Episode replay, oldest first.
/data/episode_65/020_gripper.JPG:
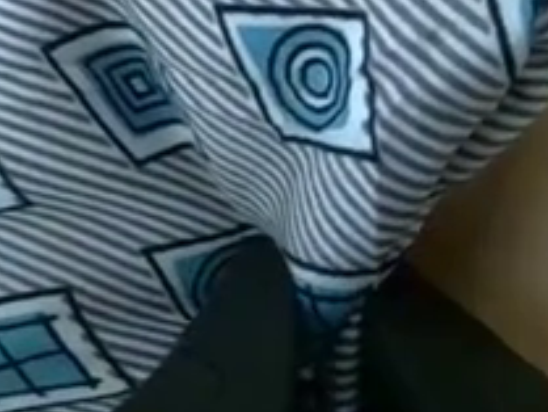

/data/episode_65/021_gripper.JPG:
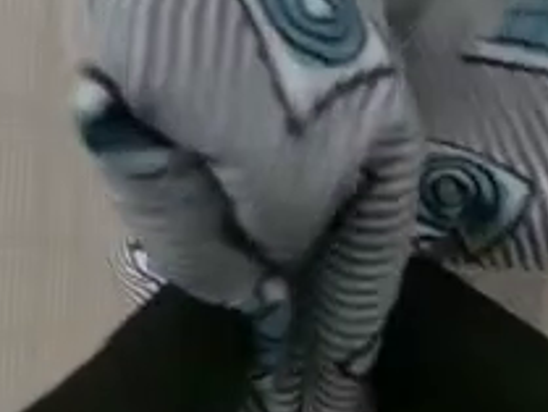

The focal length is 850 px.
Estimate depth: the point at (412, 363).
0.085 m
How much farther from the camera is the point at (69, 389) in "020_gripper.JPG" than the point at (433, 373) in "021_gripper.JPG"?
0.025 m
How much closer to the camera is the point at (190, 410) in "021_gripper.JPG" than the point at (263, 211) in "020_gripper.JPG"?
0.030 m
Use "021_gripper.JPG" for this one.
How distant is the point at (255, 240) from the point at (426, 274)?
0.024 m
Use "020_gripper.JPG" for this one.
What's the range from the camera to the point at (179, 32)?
0.091 m
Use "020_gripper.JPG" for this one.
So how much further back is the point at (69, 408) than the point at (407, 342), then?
0.027 m
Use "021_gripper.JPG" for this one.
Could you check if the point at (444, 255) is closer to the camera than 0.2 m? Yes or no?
yes
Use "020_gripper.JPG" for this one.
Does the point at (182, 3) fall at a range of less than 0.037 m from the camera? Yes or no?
no
